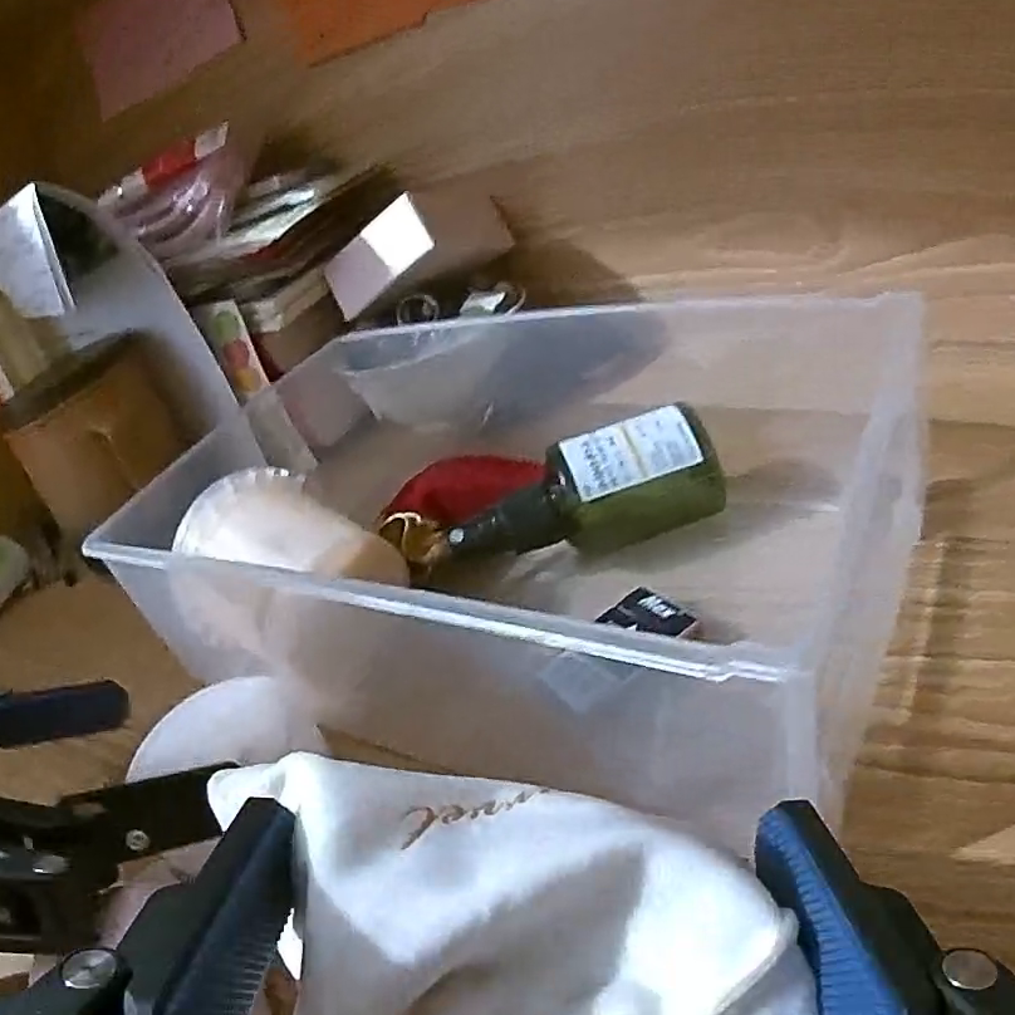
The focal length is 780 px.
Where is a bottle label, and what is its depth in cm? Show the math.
Location: (657, 442)
Opposite edges: (571, 473), (692, 432)
Size in the image = √((692 − 571)² + (473 − 432)²) = 128 px
Actual size ≈ 4.2 cm
Depth = focal length × actual size ÷ size in the image = 780 × 4.2 ÷ 128 = 25.6 cm
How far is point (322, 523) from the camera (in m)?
0.243
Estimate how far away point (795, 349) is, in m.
0.237
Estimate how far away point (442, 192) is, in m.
0.347
